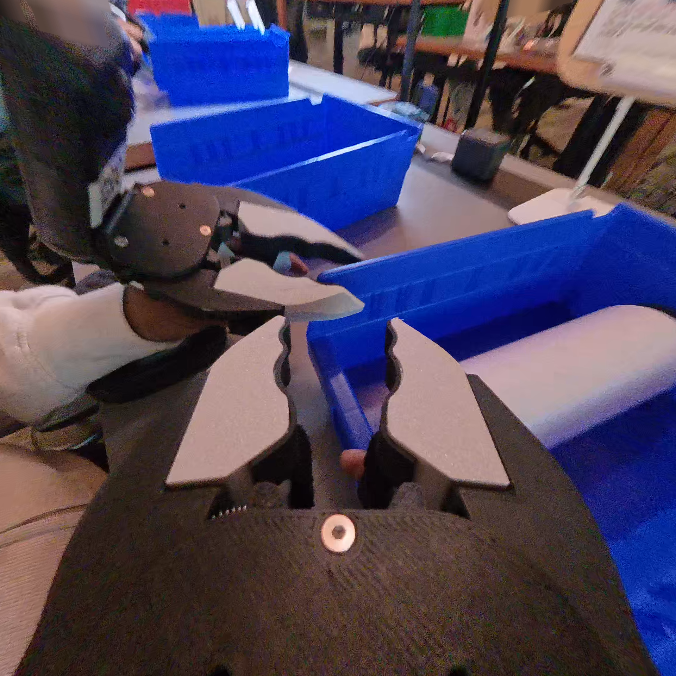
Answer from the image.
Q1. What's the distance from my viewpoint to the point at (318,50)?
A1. 453.0 centimeters.

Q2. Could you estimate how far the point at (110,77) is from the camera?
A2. The depth is 9.6 centimeters.

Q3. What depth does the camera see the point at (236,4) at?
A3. Roughly 84.3 centimeters.

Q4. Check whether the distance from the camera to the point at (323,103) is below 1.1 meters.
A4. yep

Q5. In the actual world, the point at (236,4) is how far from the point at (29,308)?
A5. They're about 116.8 centimeters apart.

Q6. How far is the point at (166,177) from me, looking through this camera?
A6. About 39.1 centimeters.

